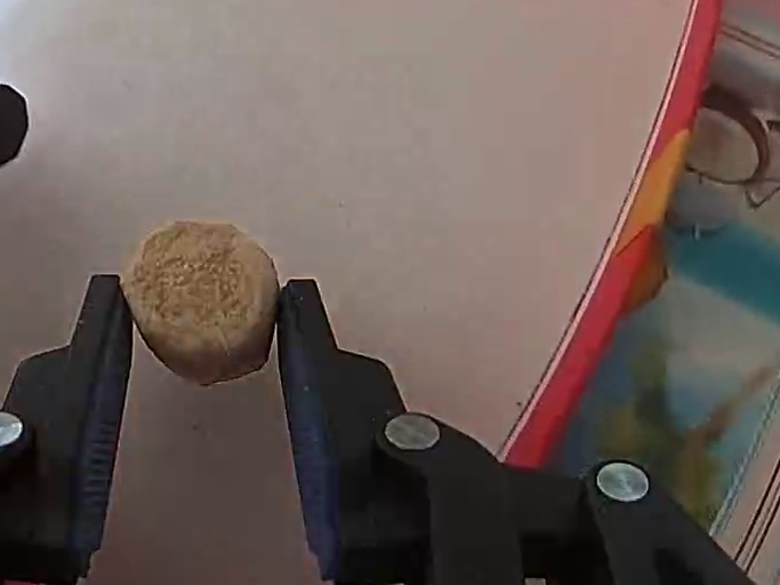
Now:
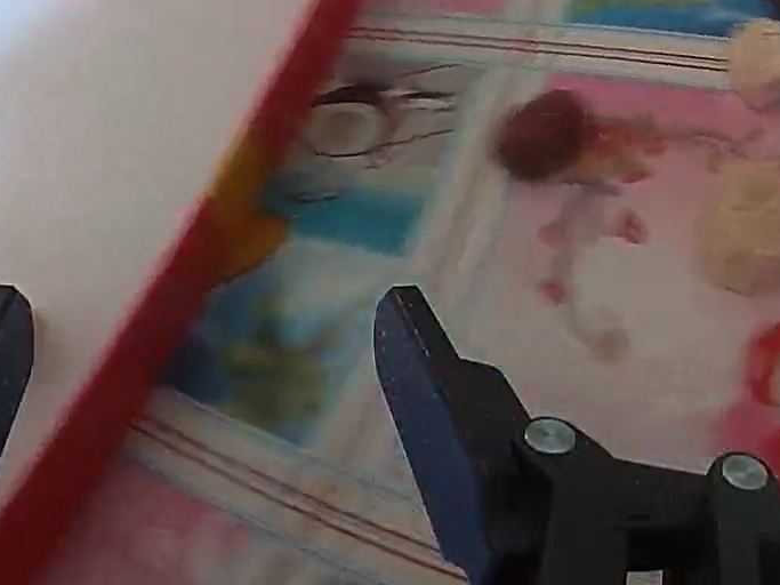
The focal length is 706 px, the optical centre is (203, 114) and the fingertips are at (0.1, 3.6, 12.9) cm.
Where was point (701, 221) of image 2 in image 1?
out of view
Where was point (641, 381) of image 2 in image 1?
out of view
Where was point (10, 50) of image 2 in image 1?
out of view
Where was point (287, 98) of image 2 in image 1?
[690, 94]
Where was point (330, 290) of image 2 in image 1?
[720, 356]
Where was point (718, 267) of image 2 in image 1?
out of view
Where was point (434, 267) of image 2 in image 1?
out of view
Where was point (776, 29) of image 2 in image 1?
out of view
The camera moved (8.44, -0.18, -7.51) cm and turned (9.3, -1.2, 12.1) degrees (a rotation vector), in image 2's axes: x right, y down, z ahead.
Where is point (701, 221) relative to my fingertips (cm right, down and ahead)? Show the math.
Match in image 1: out of view, so can't triangulate
Estimated depth: about 13.5 cm
Right of the camera: about 11.8 cm
Down from the camera: about 2.5 cm
From the fingertips = (right, down, depth) - fingertips = (11.8, 2.5, 13.5) - (0.1, 3.6, 12.9) = (11.7, -1.1, 0.6) cm
Between the fingers? no
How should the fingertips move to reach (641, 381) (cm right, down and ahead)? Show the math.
Match in image 1: out of view, so can't triangulate
Estimated depth: about 12.0 cm
Right of the camera: about 9.2 cm
Down from the camera: about 5.6 cm
From the fingertips = (right, down, depth) - fingertips = (9.2, 5.6, 12.0) - (0.1, 3.6, 12.9) = (9.1, 2.0, -0.9) cm
Between the fingers? no
